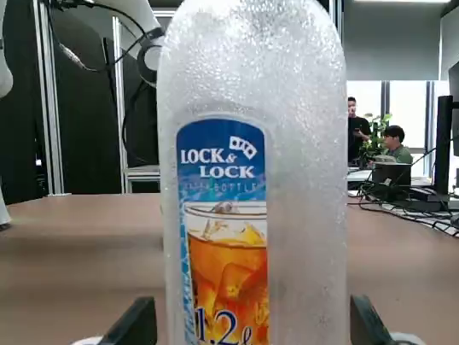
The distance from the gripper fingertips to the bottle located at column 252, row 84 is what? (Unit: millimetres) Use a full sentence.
Distance from the claw tips to the bottle located at column 252, row 84 is estimated at 98 mm.

